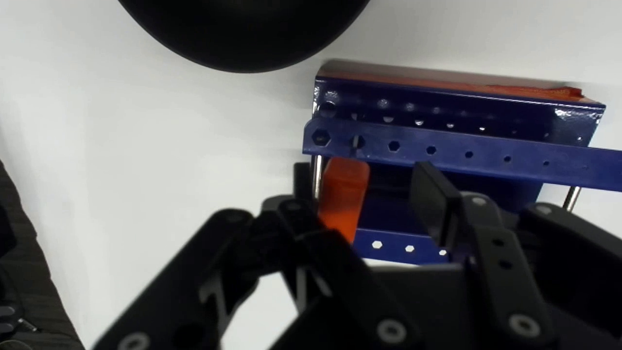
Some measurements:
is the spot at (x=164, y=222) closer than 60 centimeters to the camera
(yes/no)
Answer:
yes
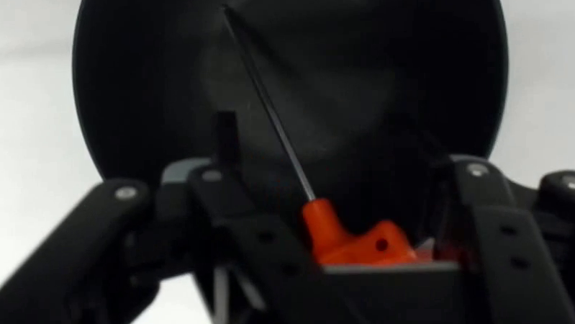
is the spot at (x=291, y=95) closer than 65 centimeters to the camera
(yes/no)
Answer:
yes
